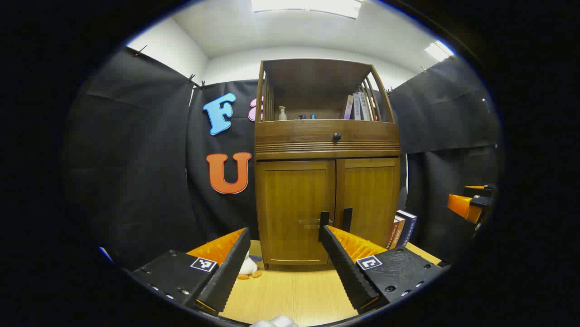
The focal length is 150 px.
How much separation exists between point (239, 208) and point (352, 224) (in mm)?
689

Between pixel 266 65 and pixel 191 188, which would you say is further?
pixel 191 188

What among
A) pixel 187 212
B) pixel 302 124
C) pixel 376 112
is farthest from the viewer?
pixel 187 212

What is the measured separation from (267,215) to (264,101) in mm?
496

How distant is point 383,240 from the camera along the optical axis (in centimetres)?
42.6

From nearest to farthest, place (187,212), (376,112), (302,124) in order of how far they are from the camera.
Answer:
(302,124) → (376,112) → (187,212)

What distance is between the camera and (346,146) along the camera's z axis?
0.407m

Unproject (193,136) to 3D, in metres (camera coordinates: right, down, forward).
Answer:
(-0.678, -0.241, 0.859)

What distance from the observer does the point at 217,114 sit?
875mm

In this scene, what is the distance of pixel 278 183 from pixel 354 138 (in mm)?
283

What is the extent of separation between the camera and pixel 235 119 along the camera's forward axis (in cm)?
87.8

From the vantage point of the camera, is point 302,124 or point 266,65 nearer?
point 302,124

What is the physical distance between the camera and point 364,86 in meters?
0.550

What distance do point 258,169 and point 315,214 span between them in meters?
0.240

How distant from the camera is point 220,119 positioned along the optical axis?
2.869ft

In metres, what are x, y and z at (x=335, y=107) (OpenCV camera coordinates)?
(0.291, -0.411, 0.794)

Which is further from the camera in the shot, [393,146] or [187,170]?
[187,170]

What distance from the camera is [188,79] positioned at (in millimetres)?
760

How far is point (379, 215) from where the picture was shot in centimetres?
43.0

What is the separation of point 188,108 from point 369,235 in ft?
4.627

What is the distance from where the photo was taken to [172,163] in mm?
739

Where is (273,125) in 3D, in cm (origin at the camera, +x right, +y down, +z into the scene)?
(-4.6, -14.0, 41.7)

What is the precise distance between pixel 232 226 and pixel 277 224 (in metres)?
0.589
